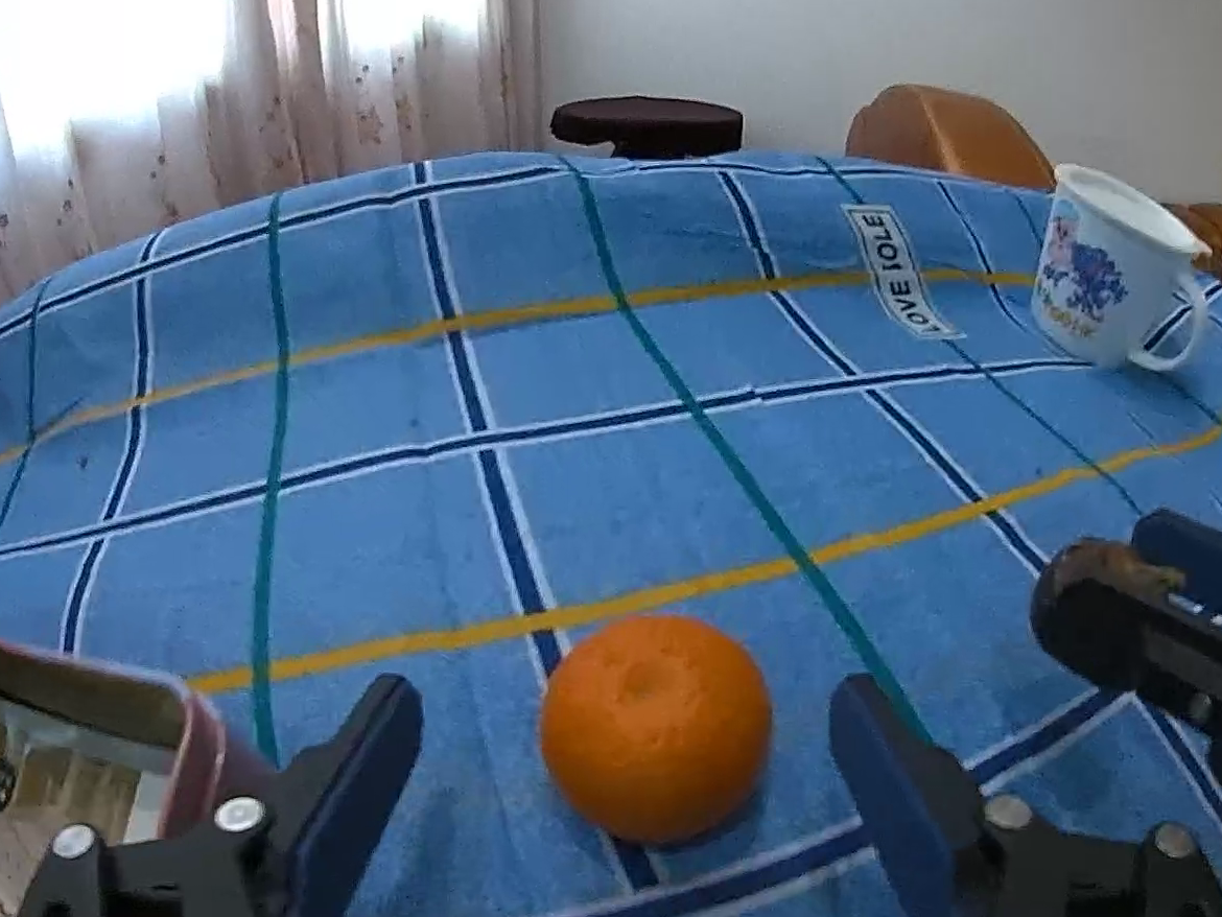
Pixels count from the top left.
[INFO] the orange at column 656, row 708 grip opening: 2 inches.
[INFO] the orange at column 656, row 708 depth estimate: 4 inches.
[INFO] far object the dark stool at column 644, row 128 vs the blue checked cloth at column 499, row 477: The dark stool.
